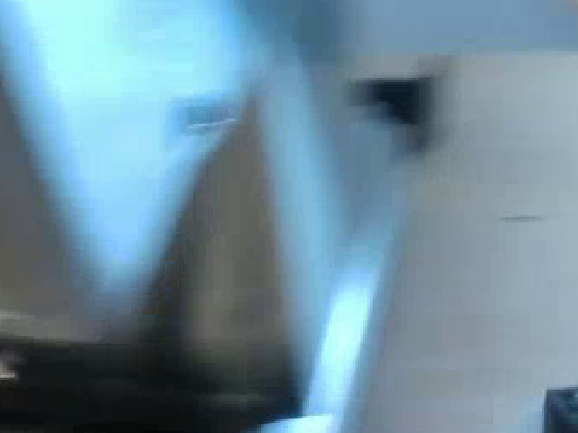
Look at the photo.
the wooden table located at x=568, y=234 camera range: 53.1 cm
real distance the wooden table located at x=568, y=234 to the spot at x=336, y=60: 20.9 cm
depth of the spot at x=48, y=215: 19.9 cm
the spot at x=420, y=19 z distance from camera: 100.6 cm
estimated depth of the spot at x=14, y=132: 18.5 cm
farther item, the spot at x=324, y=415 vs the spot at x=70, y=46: The spot at x=324, y=415
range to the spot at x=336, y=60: 37.4 cm
